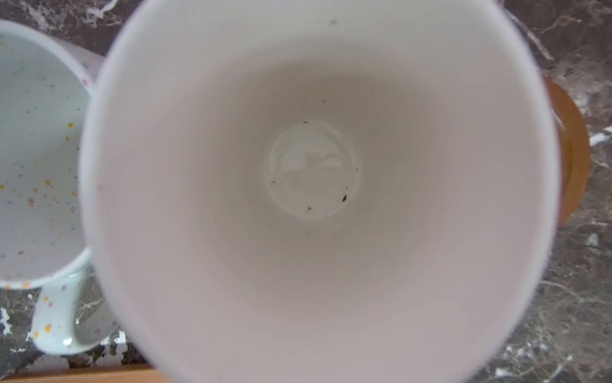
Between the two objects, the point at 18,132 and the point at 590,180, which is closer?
the point at 18,132

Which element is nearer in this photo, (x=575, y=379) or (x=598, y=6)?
(x=598, y=6)

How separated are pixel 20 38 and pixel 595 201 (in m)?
0.31

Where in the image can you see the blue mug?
[316,164]

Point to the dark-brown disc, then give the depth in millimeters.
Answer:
(576,148), 169 millimeters

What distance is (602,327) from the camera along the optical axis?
0.20 meters

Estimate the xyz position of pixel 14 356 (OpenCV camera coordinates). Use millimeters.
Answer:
(-236, 123, 226)

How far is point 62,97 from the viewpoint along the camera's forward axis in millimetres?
143

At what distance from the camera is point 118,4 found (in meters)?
0.18

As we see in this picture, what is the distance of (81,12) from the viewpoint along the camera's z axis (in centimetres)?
18.5

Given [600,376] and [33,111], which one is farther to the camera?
[600,376]

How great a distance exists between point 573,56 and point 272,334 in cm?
23.5

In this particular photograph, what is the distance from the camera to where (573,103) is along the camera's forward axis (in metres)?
0.17

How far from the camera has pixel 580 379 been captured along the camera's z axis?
0.20 metres

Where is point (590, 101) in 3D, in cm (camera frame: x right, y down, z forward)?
(18.3, -5.5, 17.5)

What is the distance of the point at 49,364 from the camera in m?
0.23

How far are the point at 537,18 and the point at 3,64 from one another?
0.28m

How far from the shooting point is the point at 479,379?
20.5 cm

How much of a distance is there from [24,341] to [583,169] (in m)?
0.42
